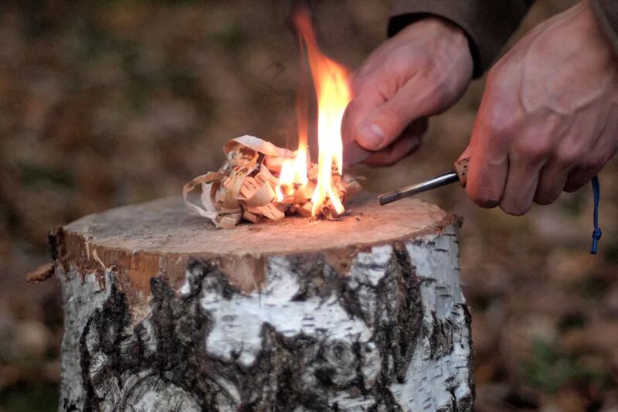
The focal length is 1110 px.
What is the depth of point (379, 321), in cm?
64.3
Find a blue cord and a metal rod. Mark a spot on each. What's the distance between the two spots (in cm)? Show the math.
Blue cord: at (595, 215), depth ≈ 74.3 cm
Metal rod: at (418, 188), depth ≈ 71.0 cm
Difference across the image ≈ 12.4 cm
Depth difference = 74.3 − 71.0 = 3.3 cm
Straight-line distance = √(difference across the image² + depth difference²) = √(12.4² + 3.3²) = 12.8 cm
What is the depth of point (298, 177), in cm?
72.6
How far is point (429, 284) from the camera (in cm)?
66.7
